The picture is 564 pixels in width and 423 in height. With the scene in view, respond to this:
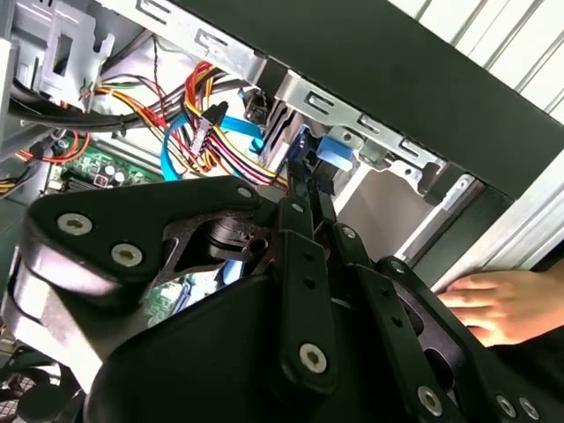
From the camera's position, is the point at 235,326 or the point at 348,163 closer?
the point at 235,326

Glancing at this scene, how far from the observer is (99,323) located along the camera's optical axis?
6.5 centimetres

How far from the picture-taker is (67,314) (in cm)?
6.4

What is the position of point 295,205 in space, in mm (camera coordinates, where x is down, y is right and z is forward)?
(-1, 5, 125)

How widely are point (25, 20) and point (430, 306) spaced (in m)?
0.328

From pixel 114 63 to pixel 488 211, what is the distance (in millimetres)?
283

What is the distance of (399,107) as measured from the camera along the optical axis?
13.9cm

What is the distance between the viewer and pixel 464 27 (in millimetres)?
286

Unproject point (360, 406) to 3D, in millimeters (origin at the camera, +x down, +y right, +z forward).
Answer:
(38, 15, 67)

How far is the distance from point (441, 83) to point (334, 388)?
12.3 cm

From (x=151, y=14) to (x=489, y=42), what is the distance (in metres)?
0.290

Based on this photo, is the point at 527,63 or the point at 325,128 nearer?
the point at 325,128

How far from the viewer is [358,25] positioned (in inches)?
4.89

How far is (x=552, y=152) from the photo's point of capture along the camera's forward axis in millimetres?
151

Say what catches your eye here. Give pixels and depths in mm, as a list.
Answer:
- disk (333, 151): 159 mm

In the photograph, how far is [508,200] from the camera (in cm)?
16.2

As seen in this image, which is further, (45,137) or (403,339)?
(45,137)

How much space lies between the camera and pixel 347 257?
0.369 feet
